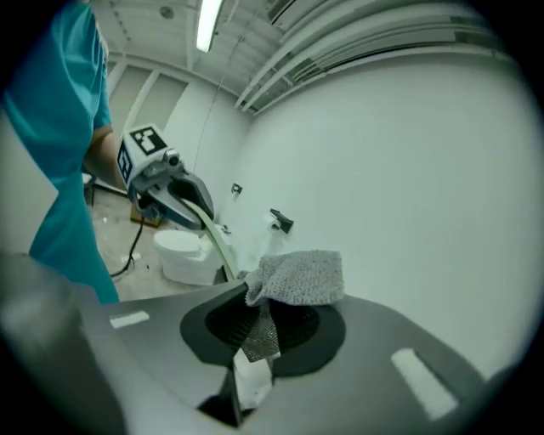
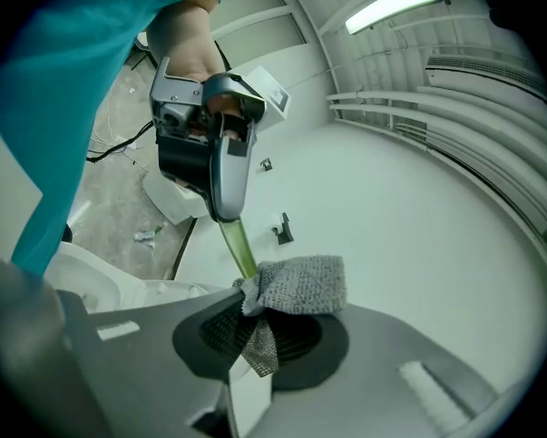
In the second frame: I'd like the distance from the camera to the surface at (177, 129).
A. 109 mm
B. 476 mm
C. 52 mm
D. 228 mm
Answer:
A.
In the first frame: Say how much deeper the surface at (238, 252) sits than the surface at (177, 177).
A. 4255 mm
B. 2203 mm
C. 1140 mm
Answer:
C.
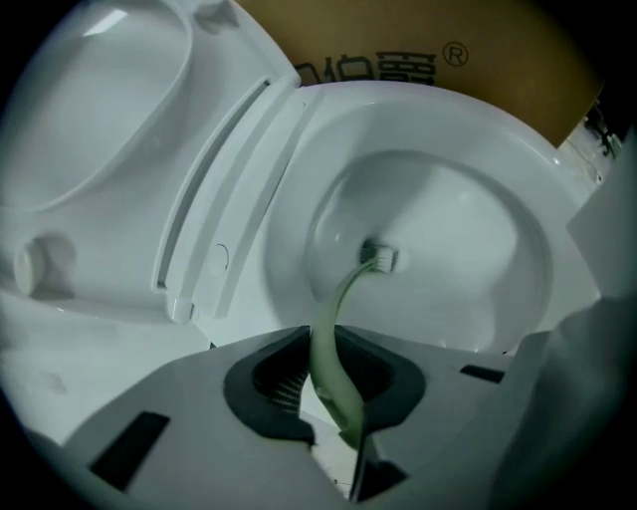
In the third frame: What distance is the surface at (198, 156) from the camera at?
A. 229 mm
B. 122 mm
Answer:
B.
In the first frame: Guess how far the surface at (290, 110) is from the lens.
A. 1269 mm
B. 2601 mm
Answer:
A.
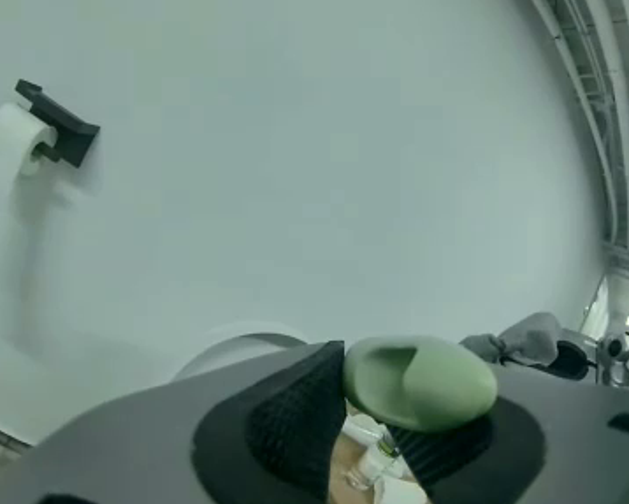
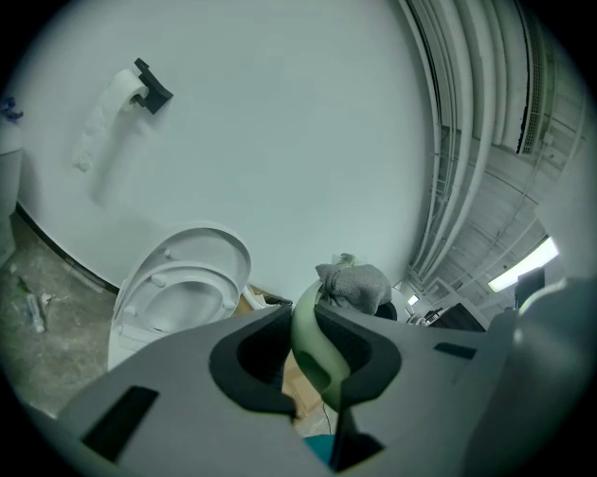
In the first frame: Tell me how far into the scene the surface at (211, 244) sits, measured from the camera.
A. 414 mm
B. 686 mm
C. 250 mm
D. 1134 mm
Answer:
D.
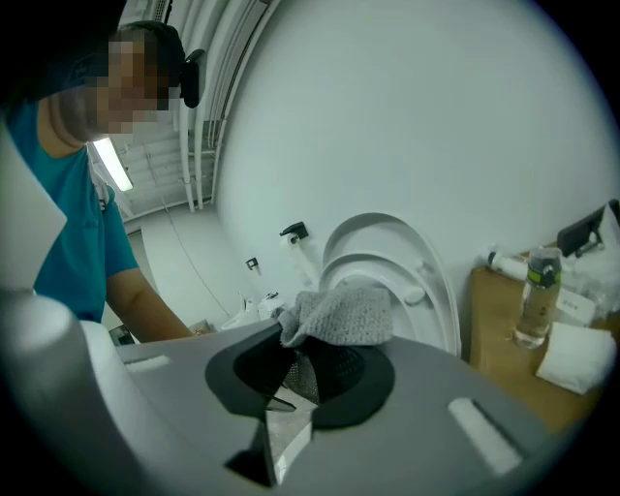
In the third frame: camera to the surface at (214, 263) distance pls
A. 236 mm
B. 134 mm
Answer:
B.
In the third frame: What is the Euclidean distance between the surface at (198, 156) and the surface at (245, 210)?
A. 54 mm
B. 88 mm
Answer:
B.
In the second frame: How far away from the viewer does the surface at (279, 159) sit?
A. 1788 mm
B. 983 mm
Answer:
A.
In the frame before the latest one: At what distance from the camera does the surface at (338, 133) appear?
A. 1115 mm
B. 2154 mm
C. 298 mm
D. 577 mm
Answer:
D.
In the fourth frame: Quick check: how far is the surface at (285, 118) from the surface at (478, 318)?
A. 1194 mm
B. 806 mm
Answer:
A.
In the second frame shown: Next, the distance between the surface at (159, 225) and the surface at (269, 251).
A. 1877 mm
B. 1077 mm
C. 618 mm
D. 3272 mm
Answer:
B.
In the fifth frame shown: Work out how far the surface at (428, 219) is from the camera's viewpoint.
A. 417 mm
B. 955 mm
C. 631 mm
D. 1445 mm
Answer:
D.
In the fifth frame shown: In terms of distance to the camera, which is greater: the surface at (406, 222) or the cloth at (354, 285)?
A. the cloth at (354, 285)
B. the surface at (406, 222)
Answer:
B.
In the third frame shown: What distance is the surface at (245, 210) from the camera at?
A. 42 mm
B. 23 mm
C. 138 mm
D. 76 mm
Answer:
C.
